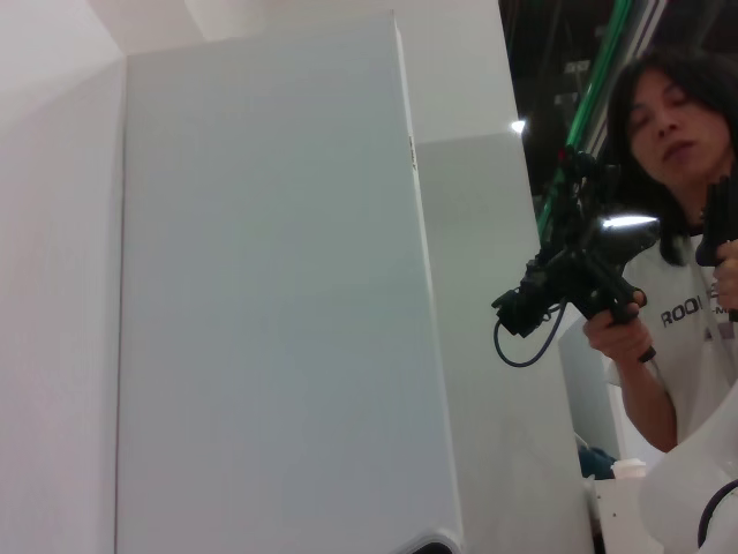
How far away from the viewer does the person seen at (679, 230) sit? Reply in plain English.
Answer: Depth: 107.4 cm.
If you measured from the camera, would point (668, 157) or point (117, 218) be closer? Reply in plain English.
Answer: Point (117, 218) is closer to the camera.
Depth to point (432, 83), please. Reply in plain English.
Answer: Around 219.1 cm.
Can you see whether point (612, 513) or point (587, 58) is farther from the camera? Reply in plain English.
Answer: It would be point (587, 58).
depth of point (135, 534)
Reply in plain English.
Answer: Looks like 79.5 cm.
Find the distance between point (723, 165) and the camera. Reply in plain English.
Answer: Around 101.2 cm.
